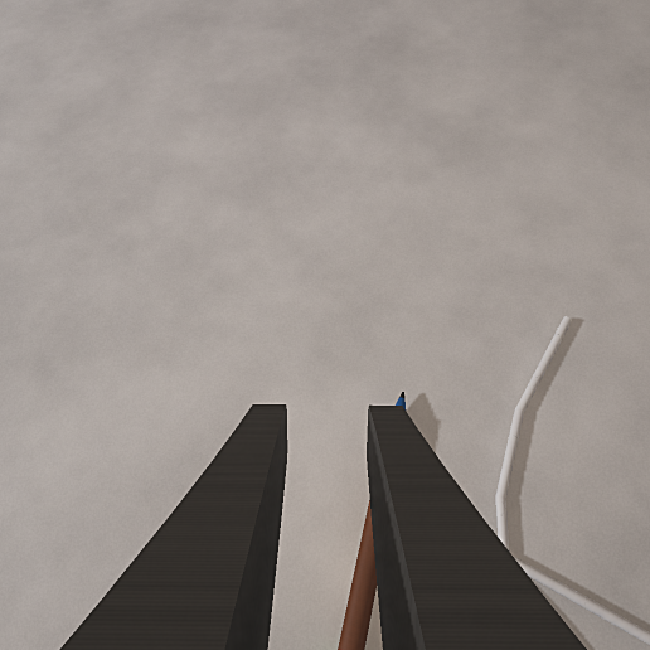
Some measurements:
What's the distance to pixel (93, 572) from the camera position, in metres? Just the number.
0.207
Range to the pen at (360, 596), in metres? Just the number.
0.187
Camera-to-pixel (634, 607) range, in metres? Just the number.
0.186
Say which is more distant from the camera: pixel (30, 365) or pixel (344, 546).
pixel (30, 365)
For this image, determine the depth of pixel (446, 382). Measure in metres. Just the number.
0.230
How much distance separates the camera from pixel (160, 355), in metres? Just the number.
0.248
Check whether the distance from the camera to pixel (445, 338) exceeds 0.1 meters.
Yep
